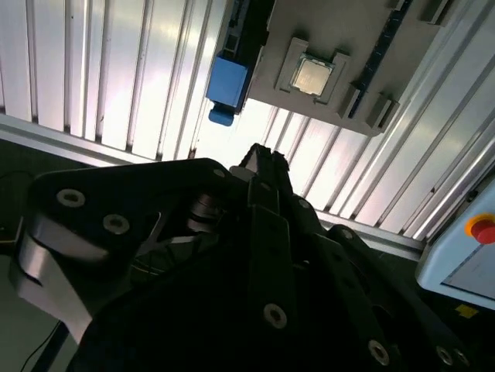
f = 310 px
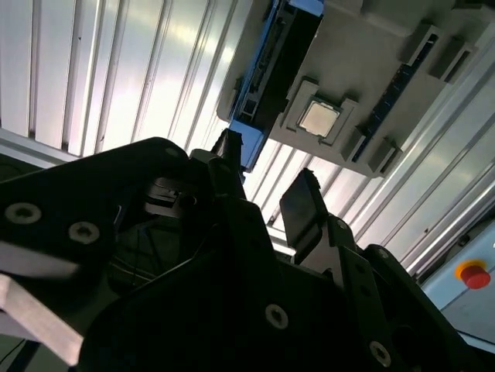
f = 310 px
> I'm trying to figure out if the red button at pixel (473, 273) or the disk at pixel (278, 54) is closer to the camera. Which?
disk
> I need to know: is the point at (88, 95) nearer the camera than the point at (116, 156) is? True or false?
false
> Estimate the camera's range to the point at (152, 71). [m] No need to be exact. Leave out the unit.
0.33
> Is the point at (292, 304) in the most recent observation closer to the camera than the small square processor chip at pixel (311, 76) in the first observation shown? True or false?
true
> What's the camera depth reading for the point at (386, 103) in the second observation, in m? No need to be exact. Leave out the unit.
0.31
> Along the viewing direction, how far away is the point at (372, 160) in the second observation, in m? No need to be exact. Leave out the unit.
0.35
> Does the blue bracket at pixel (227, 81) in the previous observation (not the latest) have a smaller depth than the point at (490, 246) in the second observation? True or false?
true
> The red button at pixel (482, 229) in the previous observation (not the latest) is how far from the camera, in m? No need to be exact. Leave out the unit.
0.37
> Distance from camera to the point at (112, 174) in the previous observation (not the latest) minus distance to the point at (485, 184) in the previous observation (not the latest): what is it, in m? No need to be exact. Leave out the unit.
-0.28
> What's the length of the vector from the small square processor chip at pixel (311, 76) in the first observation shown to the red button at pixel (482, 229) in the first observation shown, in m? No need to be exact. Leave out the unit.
0.28
